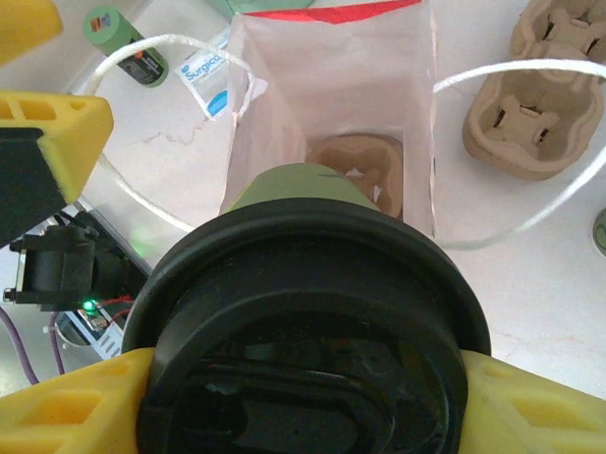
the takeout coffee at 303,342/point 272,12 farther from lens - point 272,12
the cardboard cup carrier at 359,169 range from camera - 46.3 cm
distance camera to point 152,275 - 8.6 cm
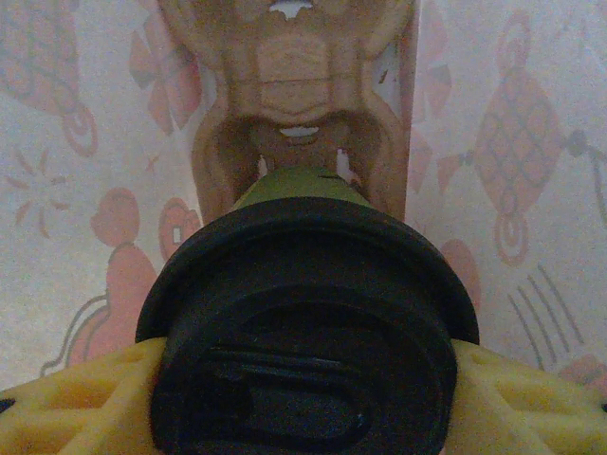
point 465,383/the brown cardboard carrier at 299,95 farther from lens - the brown cardboard carrier at 299,95
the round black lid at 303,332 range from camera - 7.3 cm
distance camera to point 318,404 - 7.7 cm
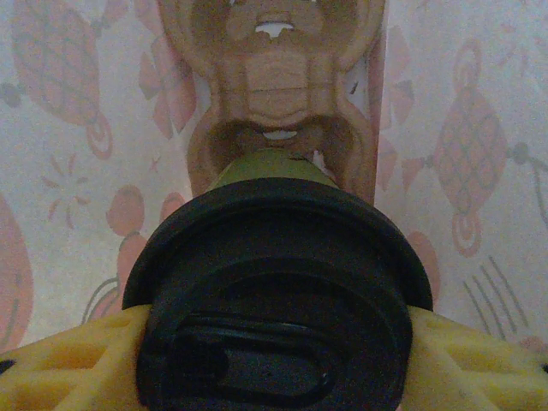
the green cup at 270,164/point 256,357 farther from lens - the green cup at 270,164
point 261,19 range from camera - 18.9 cm
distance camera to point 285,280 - 7.1 cm
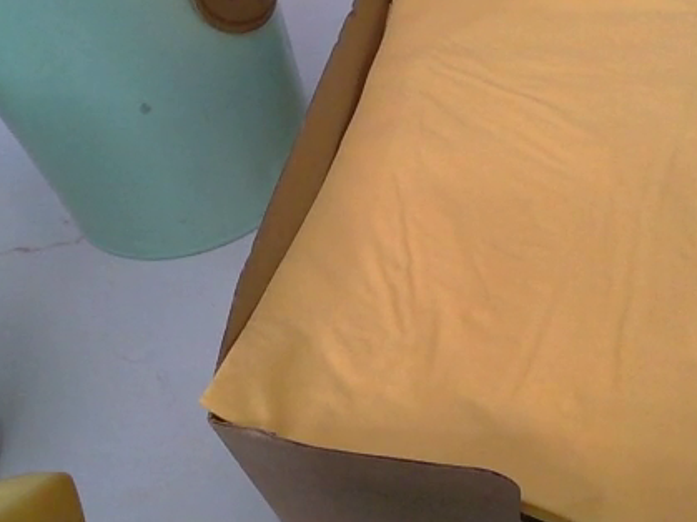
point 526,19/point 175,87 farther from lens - point 526,19
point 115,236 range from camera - 24.3 cm
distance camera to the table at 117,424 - 20.2 cm
